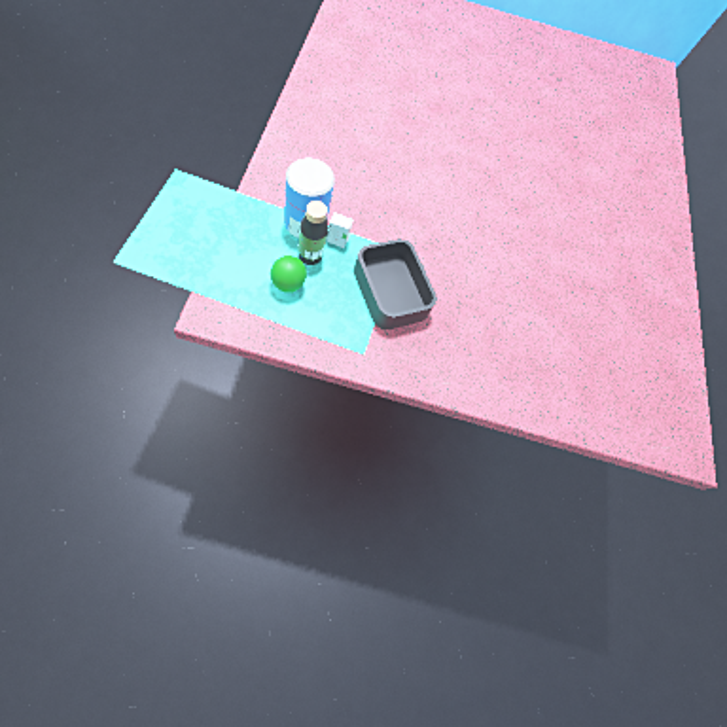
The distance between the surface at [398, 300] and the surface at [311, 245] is 6.5 inches.
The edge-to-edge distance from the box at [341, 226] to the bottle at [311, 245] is 0.7 inches.
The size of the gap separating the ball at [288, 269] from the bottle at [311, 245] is 0.8 inches.
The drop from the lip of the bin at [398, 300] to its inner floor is 1.5 inches.
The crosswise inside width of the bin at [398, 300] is 3.4 inches.
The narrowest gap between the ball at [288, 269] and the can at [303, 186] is 2.5 inches.
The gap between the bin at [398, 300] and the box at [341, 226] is 1.4 inches.
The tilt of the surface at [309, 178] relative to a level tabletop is 0°.
